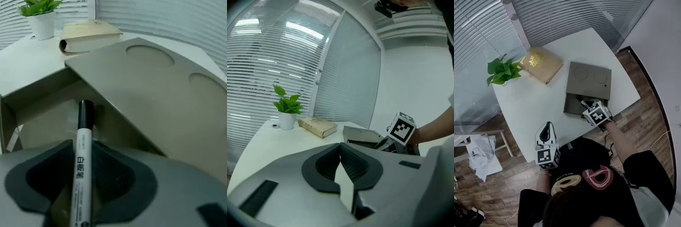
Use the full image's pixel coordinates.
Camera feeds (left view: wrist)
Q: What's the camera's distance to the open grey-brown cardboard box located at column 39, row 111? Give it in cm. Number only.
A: 13.1
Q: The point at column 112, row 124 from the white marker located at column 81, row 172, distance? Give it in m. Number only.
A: 0.062
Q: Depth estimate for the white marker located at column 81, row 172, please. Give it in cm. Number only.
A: 10.4
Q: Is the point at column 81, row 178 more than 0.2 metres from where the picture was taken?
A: No.
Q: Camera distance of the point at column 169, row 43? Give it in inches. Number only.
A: 13.7
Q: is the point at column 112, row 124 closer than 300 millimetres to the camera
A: Yes.
